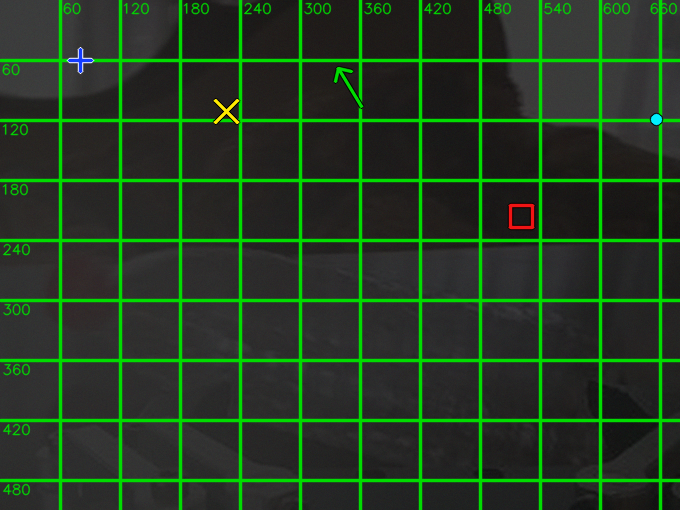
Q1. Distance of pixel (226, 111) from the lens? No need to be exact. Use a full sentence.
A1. The z-distance from the camera to pixel (226, 111) is 1.6 m.

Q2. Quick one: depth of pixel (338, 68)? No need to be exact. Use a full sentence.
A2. Along the camera's viewing axis, pixel (338, 68) is 1.6 m out.

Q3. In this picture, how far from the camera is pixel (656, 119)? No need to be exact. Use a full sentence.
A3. The camera sees pixel (656, 119) at a depth of 3.0 m.

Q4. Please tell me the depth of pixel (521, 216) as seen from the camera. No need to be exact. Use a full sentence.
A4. The camera is separated from pixel (521, 216) by 1.6 m.

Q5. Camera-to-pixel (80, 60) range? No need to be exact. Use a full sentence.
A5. The estimated depth of pixel (80, 60) from the camera is 2.1 m.

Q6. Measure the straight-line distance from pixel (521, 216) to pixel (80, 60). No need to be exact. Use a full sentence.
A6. The direct distance between pixel (521, 216) and pixel (80, 60) works out to 1.2 m.

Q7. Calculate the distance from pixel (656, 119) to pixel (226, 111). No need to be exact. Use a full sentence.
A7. Measured point to point, pixel (656, 119) and pixel (226, 111) are 2.0 m apart.

